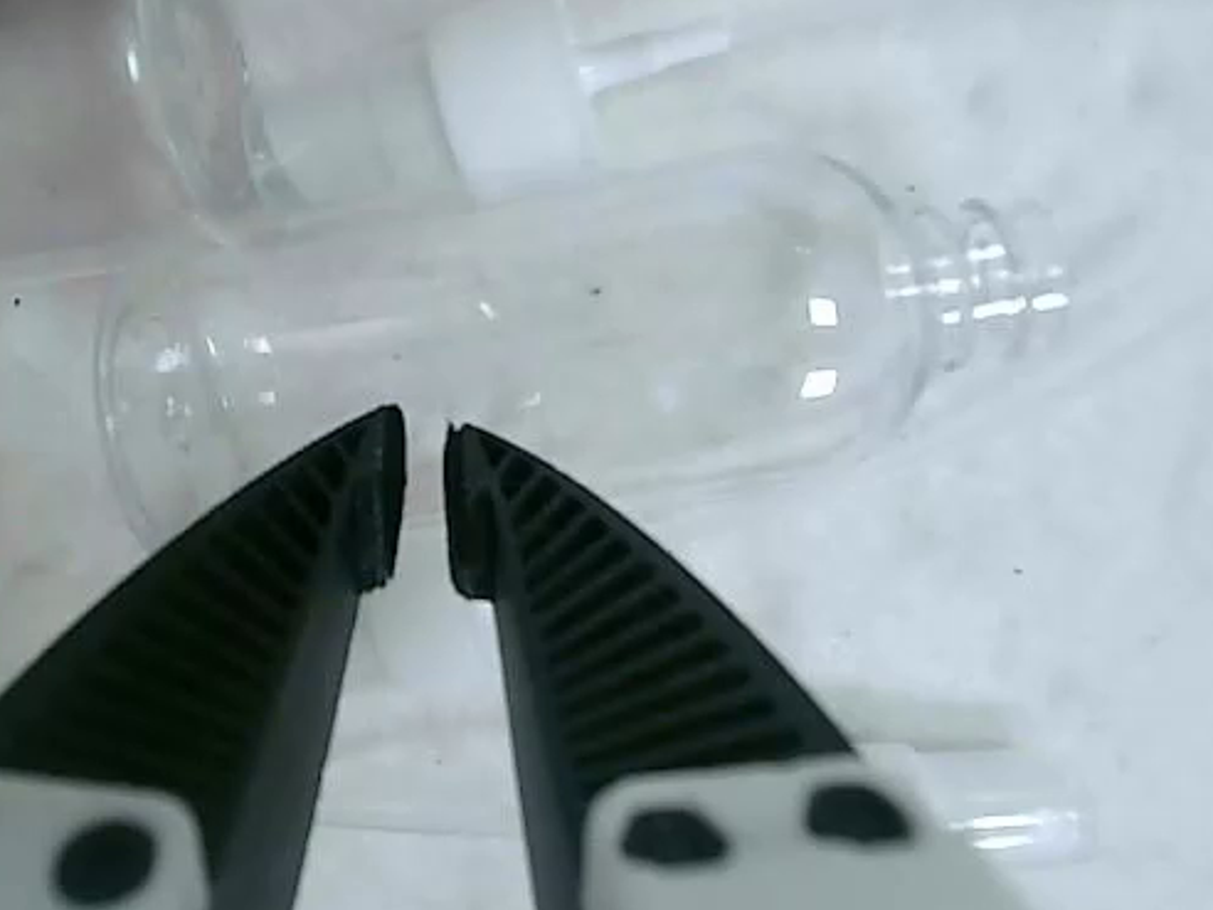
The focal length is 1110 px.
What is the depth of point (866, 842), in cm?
7.4
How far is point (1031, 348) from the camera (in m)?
0.153
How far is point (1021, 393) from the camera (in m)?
0.155
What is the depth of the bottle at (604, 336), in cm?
15.4
